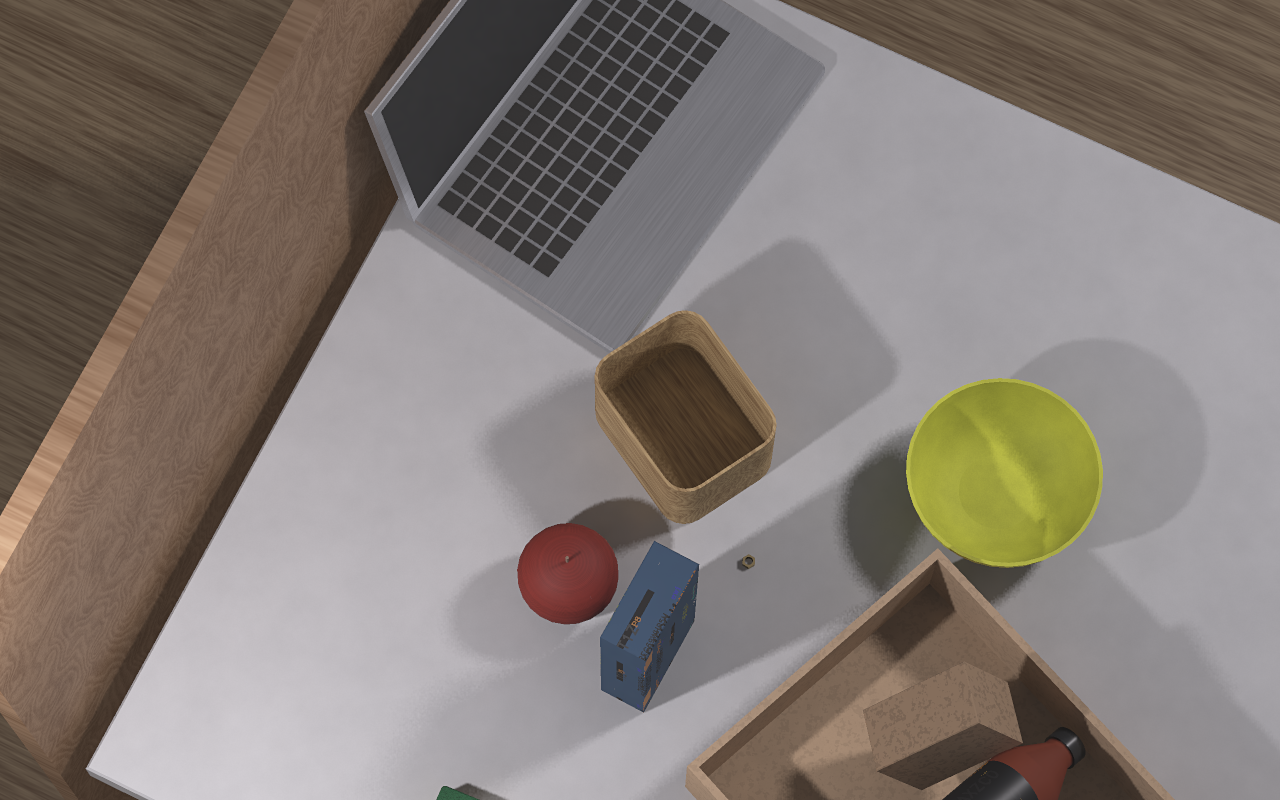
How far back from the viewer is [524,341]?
9.249 feet

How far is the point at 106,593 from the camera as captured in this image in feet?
8.595

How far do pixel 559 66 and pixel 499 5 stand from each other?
13.2cm

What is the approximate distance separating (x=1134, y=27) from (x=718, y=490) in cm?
112.5

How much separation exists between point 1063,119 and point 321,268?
1.083 meters

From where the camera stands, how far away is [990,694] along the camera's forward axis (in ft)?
8.607

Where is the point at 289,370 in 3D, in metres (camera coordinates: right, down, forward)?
(-0.288, -0.024, 2.858)

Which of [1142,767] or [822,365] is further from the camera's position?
[822,365]

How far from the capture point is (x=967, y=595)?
2687 mm

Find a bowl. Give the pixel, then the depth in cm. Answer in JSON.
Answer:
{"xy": [1004, 472], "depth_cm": 278.3}

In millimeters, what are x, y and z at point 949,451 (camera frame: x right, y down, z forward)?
(248, 41, 2779)

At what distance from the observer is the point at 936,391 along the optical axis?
280.8 cm

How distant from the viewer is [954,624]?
2744 millimetres

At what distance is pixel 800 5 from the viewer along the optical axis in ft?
11.985

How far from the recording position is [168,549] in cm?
273.9

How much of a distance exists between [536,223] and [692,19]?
0.731ft

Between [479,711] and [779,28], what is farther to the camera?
[779,28]
